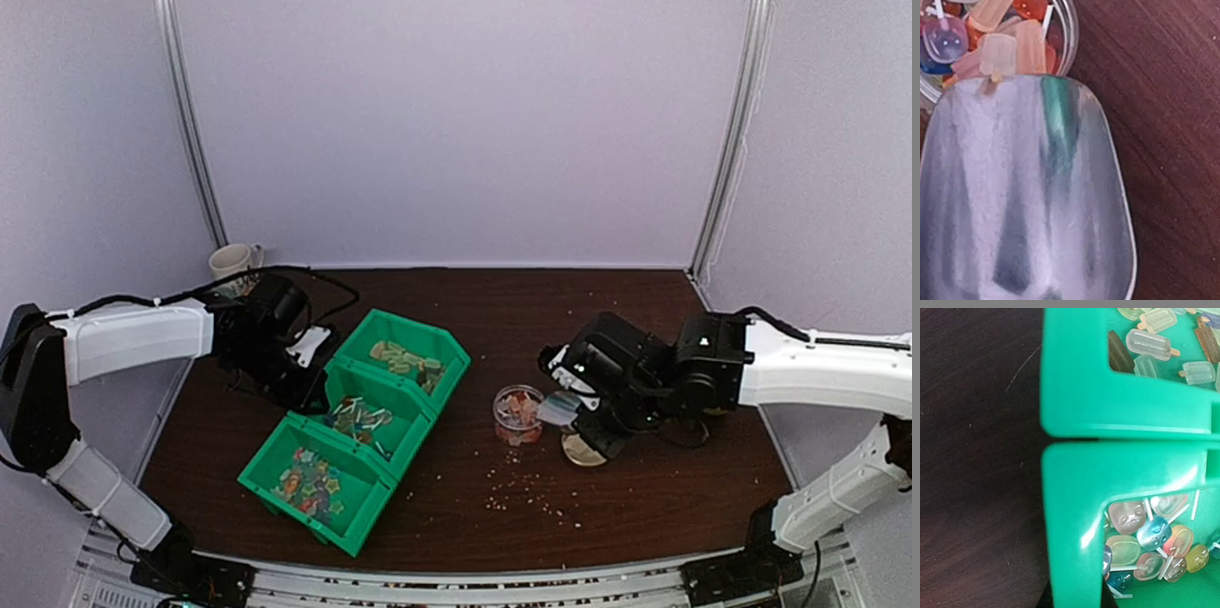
Compared with the metal scoop at pixel (1018, 213), point (1151, 210) is farther from the lens by 17 cm.
Given point (952, 216) and point (1106, 20), the farther one from the lens is point (1106, 20).
The segment joining the metal scoop at pixel (1018, 213) and point (1151, 210) has a length of 18 cm.
The z-distance from the camera to point (1161, 41) is 29 cm.
In this photo, of point (1151, 36) and point (1116, 211), the one closer to the camera is point (1116, 211).
